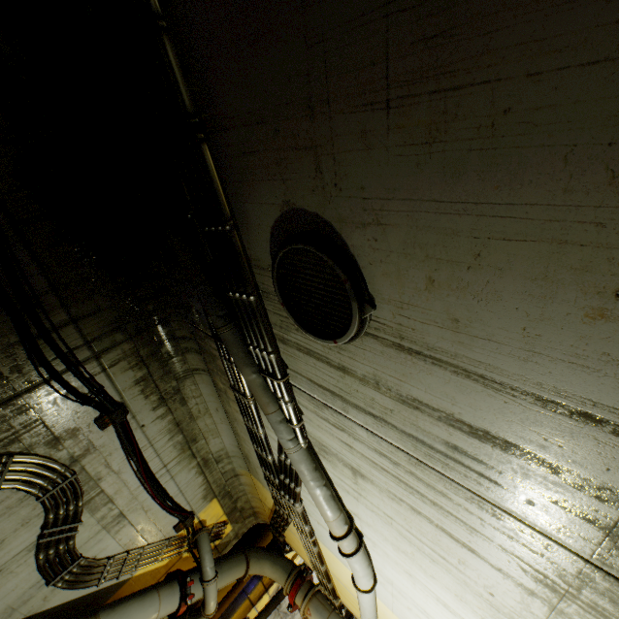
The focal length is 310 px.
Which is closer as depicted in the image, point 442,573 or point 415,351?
point 415,351

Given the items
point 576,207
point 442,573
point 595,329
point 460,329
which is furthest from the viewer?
point 442,573

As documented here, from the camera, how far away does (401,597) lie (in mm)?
3847

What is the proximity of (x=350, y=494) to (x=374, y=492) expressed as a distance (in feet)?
1.68

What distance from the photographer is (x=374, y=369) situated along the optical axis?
216cm

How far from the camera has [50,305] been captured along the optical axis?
362 cm

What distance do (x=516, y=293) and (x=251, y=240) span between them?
1.81 metres

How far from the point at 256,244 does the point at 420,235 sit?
1347mm

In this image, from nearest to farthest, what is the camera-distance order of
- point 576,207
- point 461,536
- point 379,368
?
point 576,207
point 379,368
point 461,536

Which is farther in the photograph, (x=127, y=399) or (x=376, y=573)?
(x=127, y=399)

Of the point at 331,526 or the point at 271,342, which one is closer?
the point at 271,342

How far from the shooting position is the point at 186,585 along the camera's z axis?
5443mm

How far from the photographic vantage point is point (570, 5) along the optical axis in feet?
2.82

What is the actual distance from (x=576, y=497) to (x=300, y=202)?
2.14 metres

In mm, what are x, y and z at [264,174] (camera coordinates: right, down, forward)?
(-291, -870, 1998)

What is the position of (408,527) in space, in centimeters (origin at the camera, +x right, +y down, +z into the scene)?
(92, 202, 288)

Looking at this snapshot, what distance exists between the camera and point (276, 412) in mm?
3240

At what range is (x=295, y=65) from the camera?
150cm

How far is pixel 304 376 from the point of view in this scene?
2.90 metres

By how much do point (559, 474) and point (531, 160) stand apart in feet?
4.96

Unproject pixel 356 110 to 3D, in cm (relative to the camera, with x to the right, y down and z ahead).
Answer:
(21, -90, 140)

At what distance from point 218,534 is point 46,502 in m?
3.85

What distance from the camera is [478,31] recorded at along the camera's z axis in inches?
39.7
